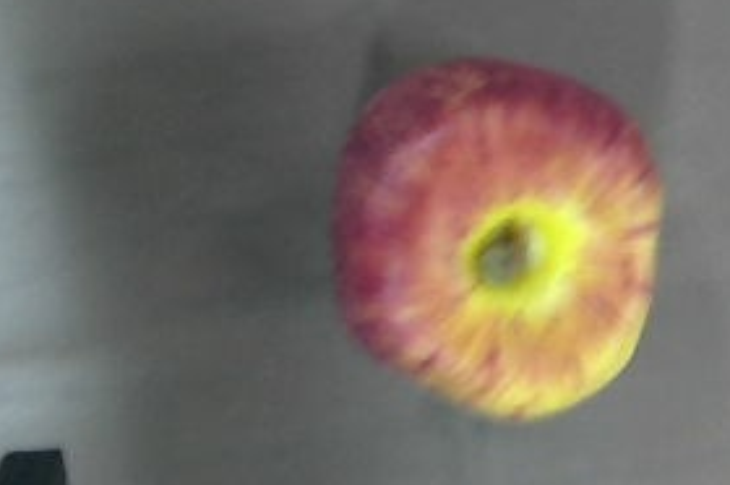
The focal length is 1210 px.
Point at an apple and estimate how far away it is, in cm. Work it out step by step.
Location: (499, 194)
Edge pixels: (473, 407), (516, 62)
Span in pixels = √((516 − 473)² + (407 − 62)²) = 348 px
Real span ≈ 7.6 cm
Depth = focal length × real span ÷ span in pixels = 1210 × 7.6 ÷ 348 = 26.4 cm
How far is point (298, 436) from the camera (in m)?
0.322
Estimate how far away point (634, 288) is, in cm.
25.4
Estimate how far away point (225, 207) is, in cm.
31.0
